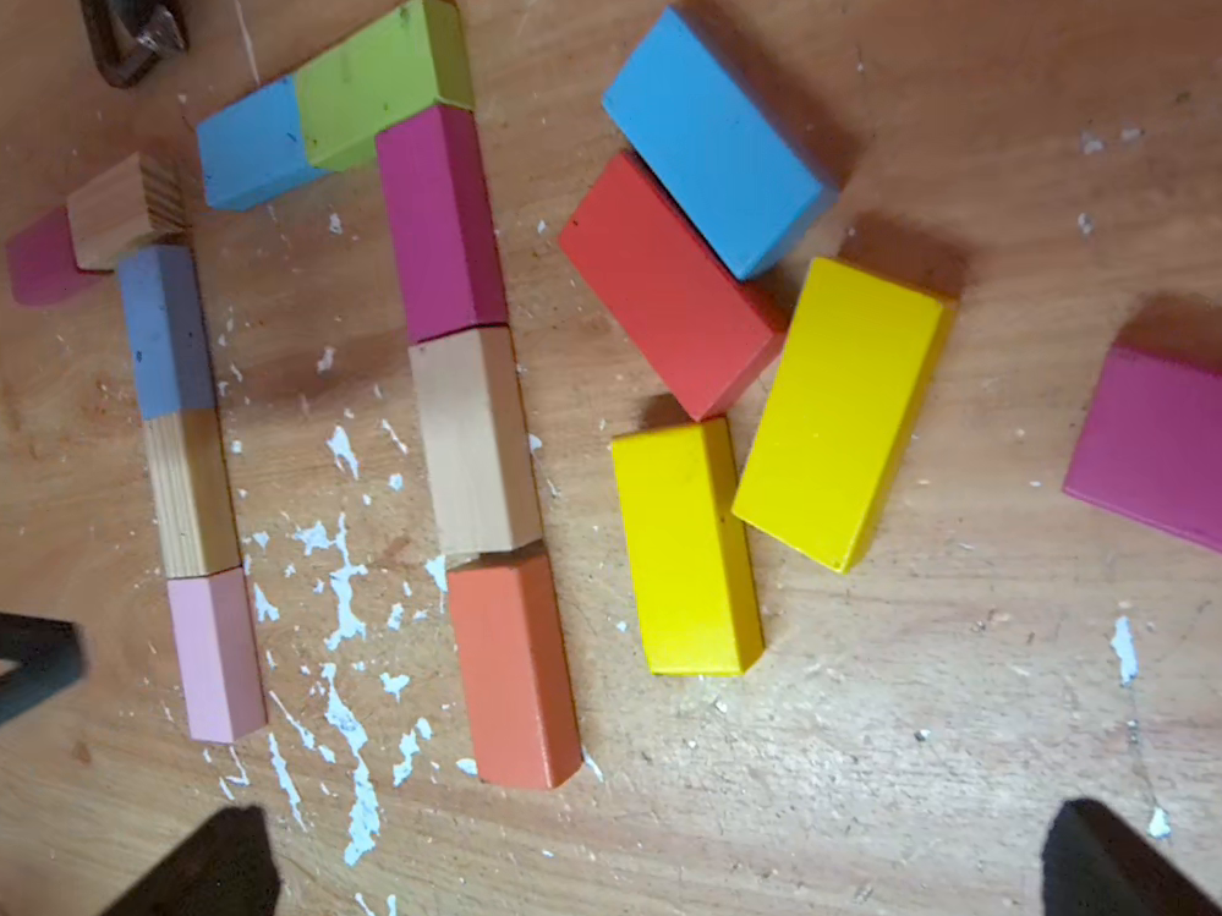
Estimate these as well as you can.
Find the true width of the blue block at (699, 131).
(A) 2.8 cm
(B) 1.5 cm
(A)
Could you tell me the width of the red block at (706, 329)?
(A) 1.6 cm
(B) 2.9 cm
(C) 5.3 cm
(B)
width of the yellow block at (870, 329)?
(A) 6.8 cm
(B) 3.1 cm
(B)
